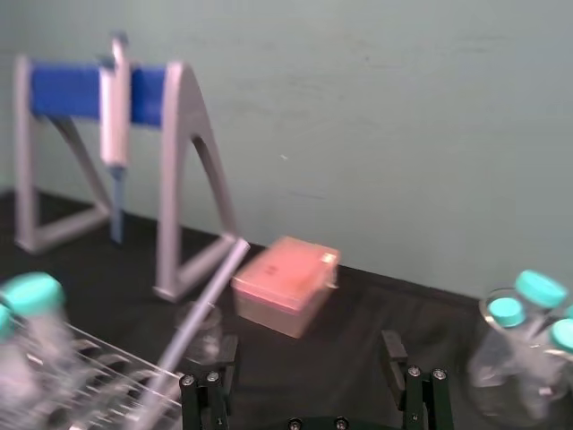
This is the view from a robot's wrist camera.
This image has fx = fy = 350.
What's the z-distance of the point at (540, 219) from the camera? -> 0.620 meters
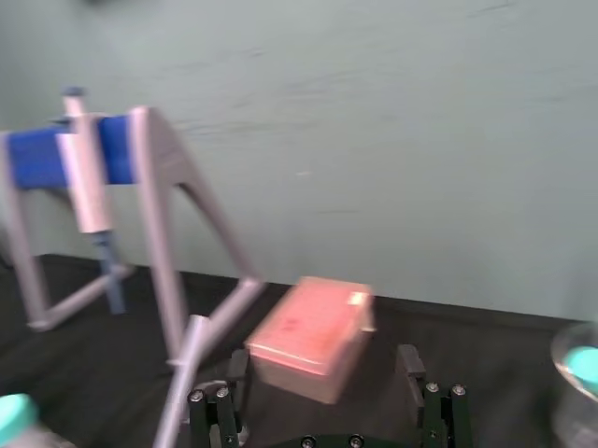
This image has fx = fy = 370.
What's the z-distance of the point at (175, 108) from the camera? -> 0.795 meters
